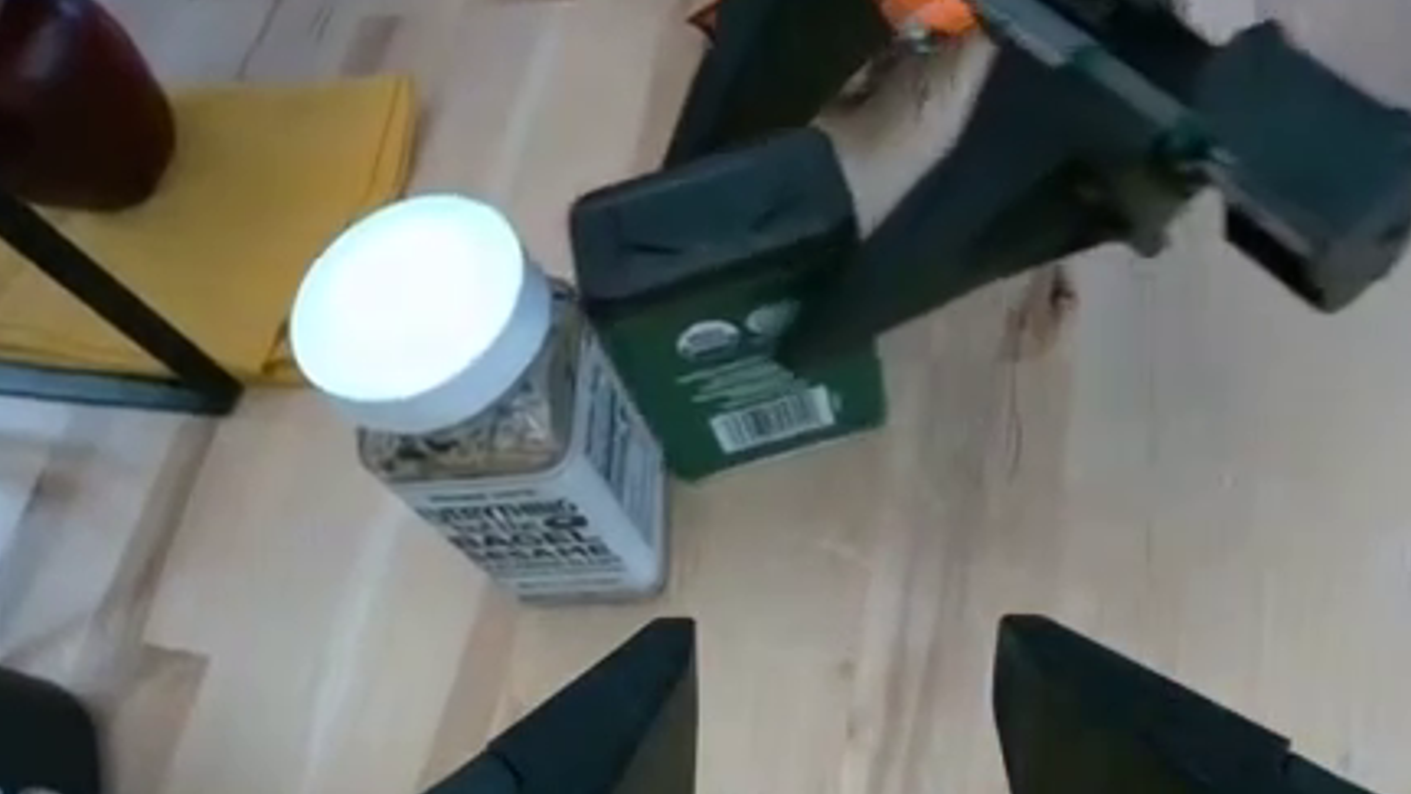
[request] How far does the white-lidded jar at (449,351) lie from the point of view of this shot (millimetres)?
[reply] 180 millimetres.
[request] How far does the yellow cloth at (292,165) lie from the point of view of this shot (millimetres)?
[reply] 359 millimetres.
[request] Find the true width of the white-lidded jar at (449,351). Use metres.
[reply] 0.049 metres.
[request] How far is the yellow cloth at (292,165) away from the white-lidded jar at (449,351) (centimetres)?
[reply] 22.3 centimetres.
